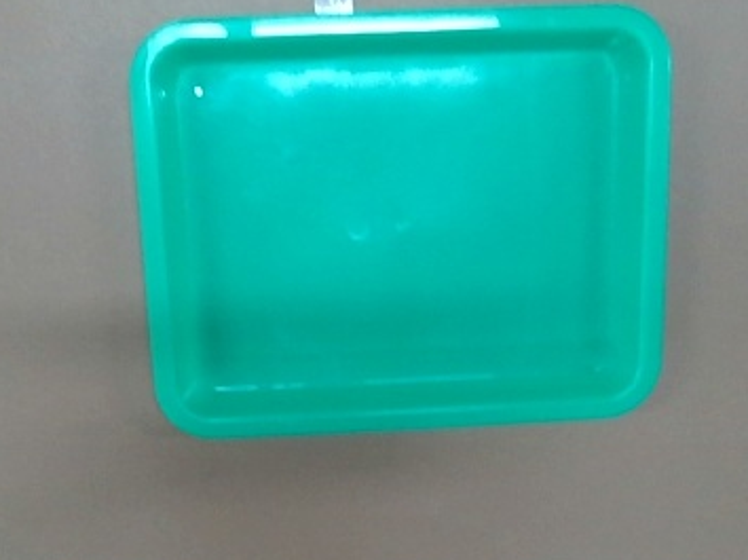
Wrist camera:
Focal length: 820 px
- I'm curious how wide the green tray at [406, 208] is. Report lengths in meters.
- That'd be about 0.328 meters.
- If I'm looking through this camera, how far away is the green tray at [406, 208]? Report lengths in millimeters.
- Close to 538 millimeters.
